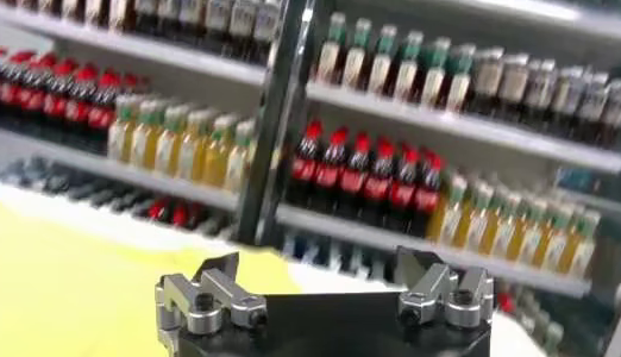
lens-to-surface at (67, 235) distance: 389 millimeters.
extra depth of the surface at (336, 114) over the surface at (491, 66): 194 millimeters.
the surface at (19, 332) distance from the surface at (491, 66): 826 millimeters.
farther of the surface at (494, 230) and the surface at (19, 332): The surface at (494, 230).
depth diff the surface at (66, 283) - the surface at (20, 343): 59 millimeters.
3D dist the surface at (336, 114) to the surface at (494, 230): 443 millimeters.
